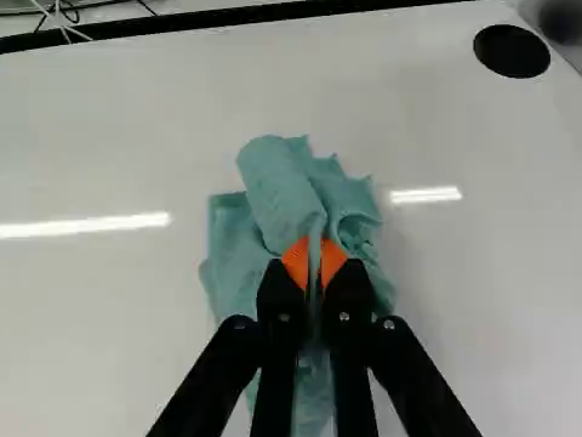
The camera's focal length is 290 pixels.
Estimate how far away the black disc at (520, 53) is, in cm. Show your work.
True size ≈ 8.9 cm
Edges: (475, 42), (550, 61)
Size in the image = √((550 − 475)² + (61 − 42)²) = 77 px
Depth = focal length × true size ÷ size in the image = 290 × 8.9 ÷ 77 = 33.5 cm
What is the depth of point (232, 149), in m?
0.303
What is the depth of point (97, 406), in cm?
21.1
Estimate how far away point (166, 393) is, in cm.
21.5
